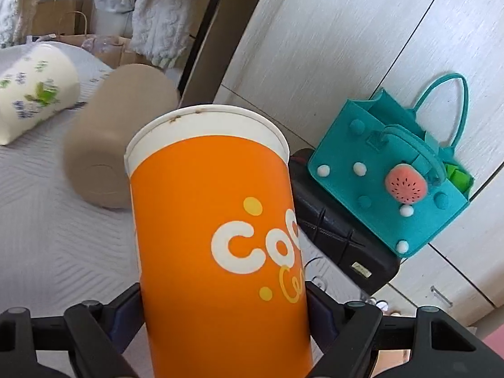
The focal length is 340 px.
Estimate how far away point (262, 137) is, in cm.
14.0
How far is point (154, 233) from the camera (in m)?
0.122
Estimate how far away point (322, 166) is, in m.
0.643
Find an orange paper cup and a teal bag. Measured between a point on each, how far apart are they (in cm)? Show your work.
Orange paper cup: pixel (221, 264), depth ≈ 10.8 cm
Teal bag: pixel (379, 164), depth ≈ 55.7 cm
Offset across the image ≈ 30.6 cm
Depth offset = 55.7 − 10.8 = 44.9 cm
Straight-line distance = √(offset across the image² + depth offset²) = √(30.6² + 44.9²) = 54.3 cm
